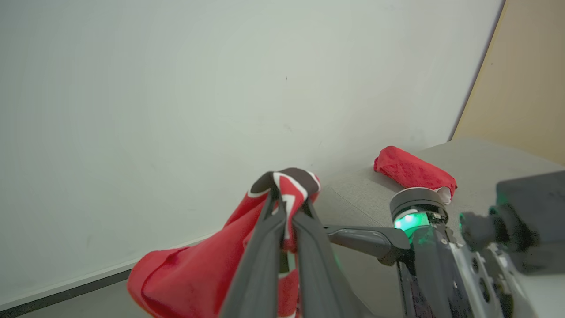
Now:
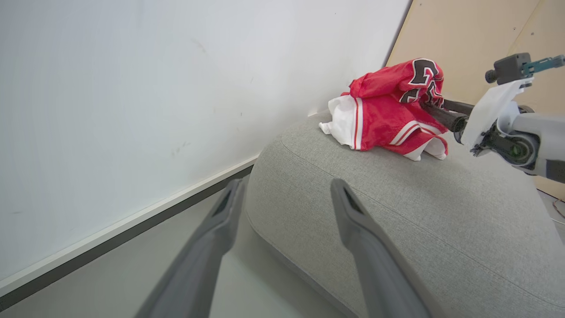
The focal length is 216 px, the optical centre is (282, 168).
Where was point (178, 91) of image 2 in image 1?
[273, 154]
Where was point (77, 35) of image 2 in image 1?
[233, 132]
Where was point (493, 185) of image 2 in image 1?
hidden
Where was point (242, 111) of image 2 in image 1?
[312, 164]
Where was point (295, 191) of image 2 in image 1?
[335, 217]
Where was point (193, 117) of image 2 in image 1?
[280, 168]
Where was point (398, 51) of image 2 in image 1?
[474, 103]
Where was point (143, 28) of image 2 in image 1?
[260, 125]
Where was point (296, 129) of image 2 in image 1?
[342, 178]
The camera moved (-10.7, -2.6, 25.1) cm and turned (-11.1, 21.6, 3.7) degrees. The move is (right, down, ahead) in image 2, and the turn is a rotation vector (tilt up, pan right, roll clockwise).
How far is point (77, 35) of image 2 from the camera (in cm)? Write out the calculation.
In image 1: (233, 132)
Lens distortion: too large to triangulate
Depth ≈ 28.6 cm
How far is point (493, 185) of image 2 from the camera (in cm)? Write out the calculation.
In image 1: hidden, so can't triangulate
Depth ≈ 36.0 cm
